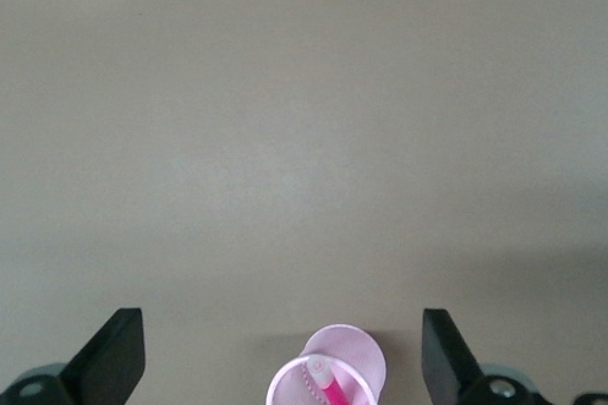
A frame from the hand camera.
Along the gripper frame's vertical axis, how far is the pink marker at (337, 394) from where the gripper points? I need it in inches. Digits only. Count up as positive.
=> -6.7
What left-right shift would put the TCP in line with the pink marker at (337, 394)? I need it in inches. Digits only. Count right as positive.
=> 1.2
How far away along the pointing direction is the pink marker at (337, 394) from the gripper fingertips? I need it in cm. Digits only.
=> 24.3
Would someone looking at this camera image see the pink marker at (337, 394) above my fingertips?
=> no
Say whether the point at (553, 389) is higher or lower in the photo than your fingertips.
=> lower
